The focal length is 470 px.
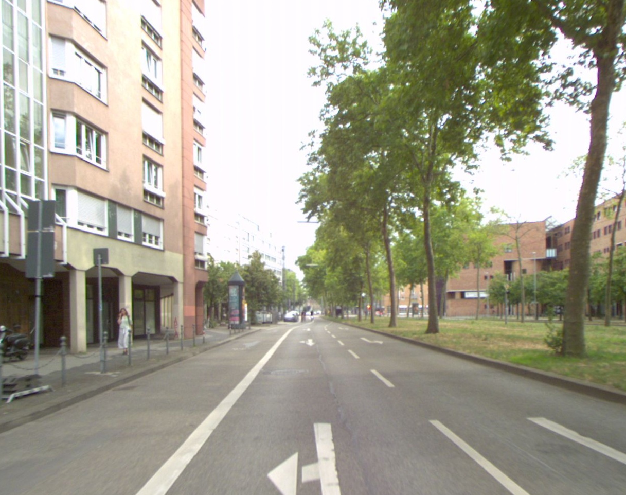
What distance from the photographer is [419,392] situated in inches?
356

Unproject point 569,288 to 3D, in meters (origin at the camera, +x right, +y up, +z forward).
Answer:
(6.17, -1.04, 11.35)

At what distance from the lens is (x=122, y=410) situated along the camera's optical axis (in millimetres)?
8079

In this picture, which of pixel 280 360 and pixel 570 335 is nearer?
pixel 570 335

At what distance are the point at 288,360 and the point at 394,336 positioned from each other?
10.5 meters

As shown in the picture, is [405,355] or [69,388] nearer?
[69,388]

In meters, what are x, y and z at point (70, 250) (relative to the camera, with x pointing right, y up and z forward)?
(-8.73, -0.17, 16.88)

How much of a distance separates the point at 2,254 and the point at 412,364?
41.6ft

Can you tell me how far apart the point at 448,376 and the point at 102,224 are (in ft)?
48.7

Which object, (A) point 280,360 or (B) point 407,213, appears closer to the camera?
(A) point 280,360

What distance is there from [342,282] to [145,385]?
1757 inches

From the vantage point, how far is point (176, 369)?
1416cm

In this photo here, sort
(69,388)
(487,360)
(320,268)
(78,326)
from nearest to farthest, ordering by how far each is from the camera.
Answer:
(69,388) → (487,360) → (78,326) → (320,268)

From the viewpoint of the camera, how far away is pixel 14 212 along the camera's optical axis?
1471 centimetres

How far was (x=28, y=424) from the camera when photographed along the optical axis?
6853 mm

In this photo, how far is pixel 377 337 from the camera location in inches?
1022

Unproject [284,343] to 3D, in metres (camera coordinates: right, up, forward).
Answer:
(-1.46, -4.97, 23.56)

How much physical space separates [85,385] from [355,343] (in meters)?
13.9

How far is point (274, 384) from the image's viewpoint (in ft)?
34.9

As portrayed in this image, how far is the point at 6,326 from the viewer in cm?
1667

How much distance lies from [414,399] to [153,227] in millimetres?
18131

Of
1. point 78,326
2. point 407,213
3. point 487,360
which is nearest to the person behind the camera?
point 487,360

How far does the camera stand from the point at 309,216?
110ft
